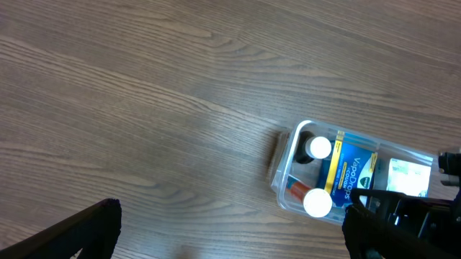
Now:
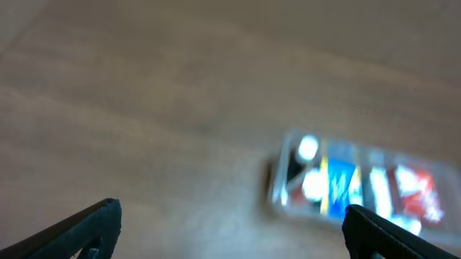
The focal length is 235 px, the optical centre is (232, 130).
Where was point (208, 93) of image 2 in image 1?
[212, 37]
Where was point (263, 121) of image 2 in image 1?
[277, 79]
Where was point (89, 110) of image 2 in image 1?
[66, 57]
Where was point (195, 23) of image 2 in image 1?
out of view
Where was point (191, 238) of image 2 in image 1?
[185, 209]
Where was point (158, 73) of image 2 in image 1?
[148, 3]
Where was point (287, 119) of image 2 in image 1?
[307, 78]
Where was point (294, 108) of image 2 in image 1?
[320, 62]
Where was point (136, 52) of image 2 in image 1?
out of view
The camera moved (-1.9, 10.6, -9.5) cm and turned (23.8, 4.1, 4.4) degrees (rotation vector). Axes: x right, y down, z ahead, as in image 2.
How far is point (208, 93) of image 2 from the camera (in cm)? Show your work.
In image 1: (212, 37)
Lens distortion: small
Corrected for the turn = (212, 37) rotated by (-23.8, -4.1, -4.4) degrees = (194, 141)
Disparity in y = 141 − 93 = 48 px
Pixels from centre = 141 − 130 = 11 px
Depth = (focal length × move down − pixels from centre × move ahead) / disparity = (235 × 10.6 − 11 × (-9.5)) / 48 = (2491 − (-104.5)) / 48 = 2595.5 / 48 = 54.1 cm
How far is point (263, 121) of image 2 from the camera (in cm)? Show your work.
In image 1: (277, 79)
Lens distortion: small
Corrected for the turn = (277, 79) rotated by (-23.8, -4.1, -4.4) degrees = (259, 175)
Disparity in y = 175 − 121 = 54 px
Pixels from centre = 175 − 130 = 45 px
Depth = (focal length × move down − pixels from centre × move ahead) / disparity = (235 × 10.6 − 45 × (-9.5)) / 54 = (2491 − (-427.5)) / 54 = 2918.5 / 54 = 54.0 cm
